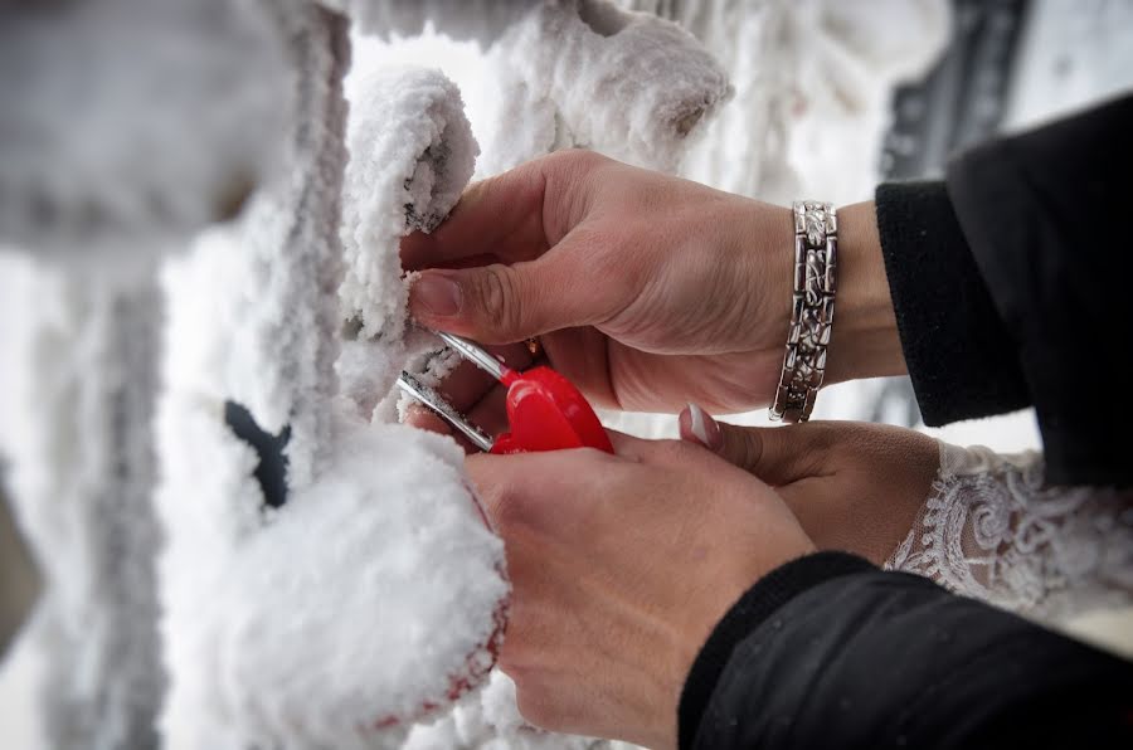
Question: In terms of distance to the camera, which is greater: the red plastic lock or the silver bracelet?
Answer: silver bracelet

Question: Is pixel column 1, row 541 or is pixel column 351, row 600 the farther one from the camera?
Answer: pixel column 351, row 600

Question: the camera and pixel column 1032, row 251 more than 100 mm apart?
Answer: Yes.

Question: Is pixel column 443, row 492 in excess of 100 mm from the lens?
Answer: Yes.

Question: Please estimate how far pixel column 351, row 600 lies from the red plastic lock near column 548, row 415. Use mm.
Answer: 90

